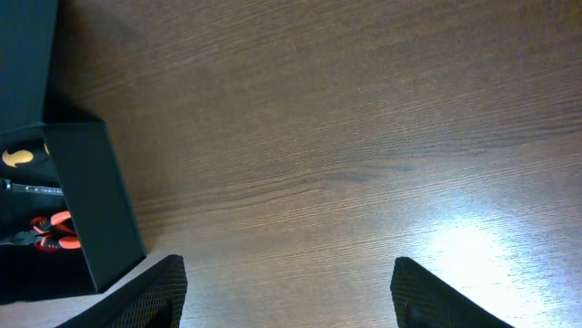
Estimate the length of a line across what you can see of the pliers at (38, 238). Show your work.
Actual size ≈ 4.2 cm
Opposite edges: (34, 218), (41, 250)
Size in the image = √((41 − 34)² + (250 − 218)²) = 33 px
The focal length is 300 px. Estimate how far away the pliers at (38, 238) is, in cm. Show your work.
Distance = focal length × actual size ÷ size in the image = 300 × 4.2 ÷ 33 = 38.2 cm
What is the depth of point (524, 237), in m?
0.319
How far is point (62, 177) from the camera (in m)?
0.294
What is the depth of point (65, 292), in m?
0.319
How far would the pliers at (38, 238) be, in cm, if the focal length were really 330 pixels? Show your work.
Distance = focal length × actual size ÷ size in the image = 330 × 4.2 ÷ 33 = 42.0 cm
